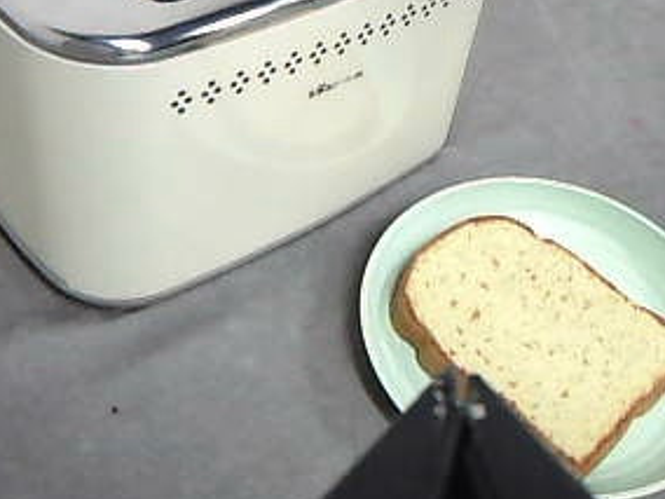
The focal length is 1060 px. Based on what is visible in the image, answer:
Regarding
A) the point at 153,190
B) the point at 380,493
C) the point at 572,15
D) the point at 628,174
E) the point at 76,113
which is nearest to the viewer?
the point at 380,493

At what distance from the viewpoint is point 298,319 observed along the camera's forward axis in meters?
0.550

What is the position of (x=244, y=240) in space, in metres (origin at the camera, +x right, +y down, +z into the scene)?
(-0.043, -0.005, 0.537)

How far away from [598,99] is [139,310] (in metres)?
0.333

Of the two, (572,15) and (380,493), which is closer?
(380,493)

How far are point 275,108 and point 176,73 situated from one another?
0.064m

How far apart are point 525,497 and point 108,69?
0.337 m

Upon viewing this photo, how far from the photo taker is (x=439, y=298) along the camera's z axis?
54.9 centimetres

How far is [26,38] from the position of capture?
40.8cm

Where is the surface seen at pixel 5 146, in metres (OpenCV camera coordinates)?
(-0.141, -0.046, 0.484)

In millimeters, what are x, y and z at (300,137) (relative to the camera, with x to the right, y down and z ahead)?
(-15, -53, 499)

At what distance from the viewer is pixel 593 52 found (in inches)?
28.30

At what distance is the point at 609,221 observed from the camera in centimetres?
58.7

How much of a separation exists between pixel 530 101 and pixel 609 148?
61 mm

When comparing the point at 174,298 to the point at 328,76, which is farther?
the point at 174,298

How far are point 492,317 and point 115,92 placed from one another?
0.770 ft

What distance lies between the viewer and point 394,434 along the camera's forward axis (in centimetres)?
11.3

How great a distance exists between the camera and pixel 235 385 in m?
0.523

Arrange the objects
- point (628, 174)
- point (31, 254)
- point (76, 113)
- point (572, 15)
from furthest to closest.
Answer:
1. point (572, 15)
2. point (628, 174)
3. point (31, 254)
4. point (76, 113)

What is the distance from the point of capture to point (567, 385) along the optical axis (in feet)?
1.740

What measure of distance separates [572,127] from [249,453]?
1.000ft

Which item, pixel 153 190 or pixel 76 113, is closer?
pixel 76 113

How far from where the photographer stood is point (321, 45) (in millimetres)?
458
